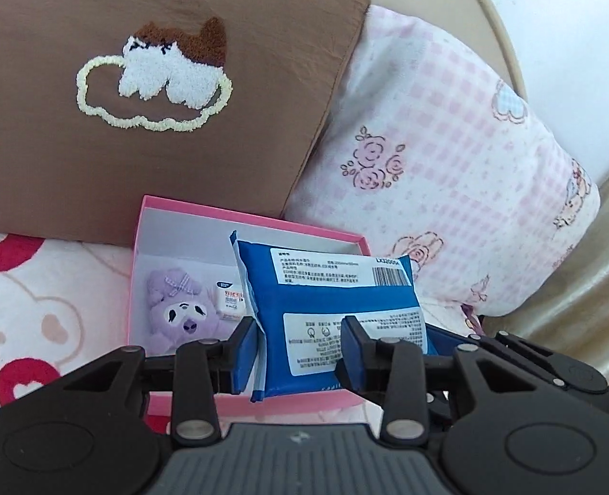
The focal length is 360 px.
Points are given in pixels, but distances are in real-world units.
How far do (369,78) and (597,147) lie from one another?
2.272 ft

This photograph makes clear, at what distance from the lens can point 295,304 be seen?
0.16 meters

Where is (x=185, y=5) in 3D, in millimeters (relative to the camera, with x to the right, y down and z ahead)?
(-111, -228, 267)

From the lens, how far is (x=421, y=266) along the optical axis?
55.4cm

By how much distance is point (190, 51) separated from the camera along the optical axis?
283 mm

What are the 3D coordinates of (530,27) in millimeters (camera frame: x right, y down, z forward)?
(391, -373, 434)

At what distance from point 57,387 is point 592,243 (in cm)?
99.6

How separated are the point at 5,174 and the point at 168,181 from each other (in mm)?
188

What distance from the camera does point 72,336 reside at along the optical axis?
1.046 feet

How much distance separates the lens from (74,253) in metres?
0.37

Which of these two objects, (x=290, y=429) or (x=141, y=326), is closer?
(x=290, y=429)

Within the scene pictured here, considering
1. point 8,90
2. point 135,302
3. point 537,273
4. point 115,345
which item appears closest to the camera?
point 8,90

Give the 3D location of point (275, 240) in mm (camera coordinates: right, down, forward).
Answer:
(-35, -9, 439)

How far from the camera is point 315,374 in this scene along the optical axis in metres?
0.15

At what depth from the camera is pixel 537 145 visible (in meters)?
0.43

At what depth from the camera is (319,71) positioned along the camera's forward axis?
13.12 inches

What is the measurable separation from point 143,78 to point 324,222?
11.14 inches

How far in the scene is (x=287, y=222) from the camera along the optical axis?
420 millimetres

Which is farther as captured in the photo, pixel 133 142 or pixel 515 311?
pixel 515 311

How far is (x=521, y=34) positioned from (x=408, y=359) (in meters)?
0.63

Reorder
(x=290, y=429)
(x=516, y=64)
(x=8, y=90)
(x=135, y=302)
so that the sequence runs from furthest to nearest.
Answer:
(x=516, y=64)
(x=135, y=302)
(x=8, y=90)
(x=290, y=429)

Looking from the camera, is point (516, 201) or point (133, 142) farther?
point (516, 201)

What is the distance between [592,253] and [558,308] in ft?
0.56
